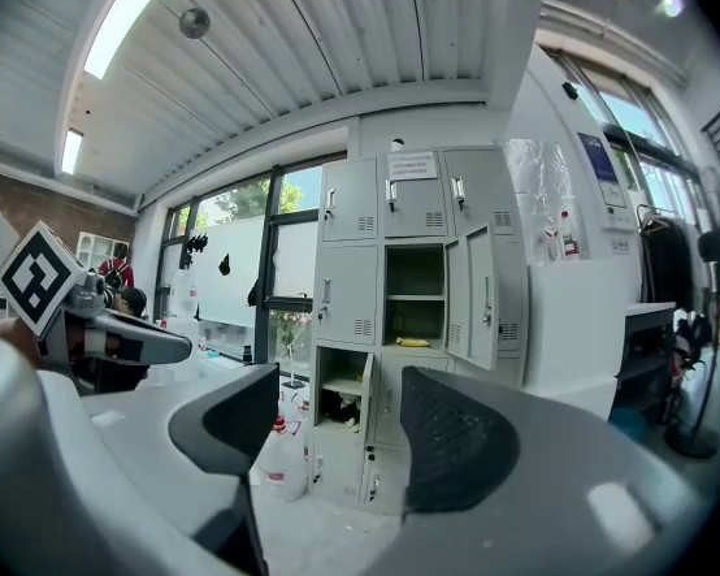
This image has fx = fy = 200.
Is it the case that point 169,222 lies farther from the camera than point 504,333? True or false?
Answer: true
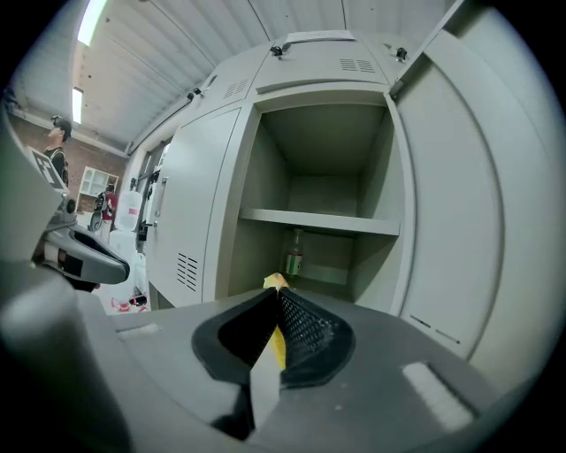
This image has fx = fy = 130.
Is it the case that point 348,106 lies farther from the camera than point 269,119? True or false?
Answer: false
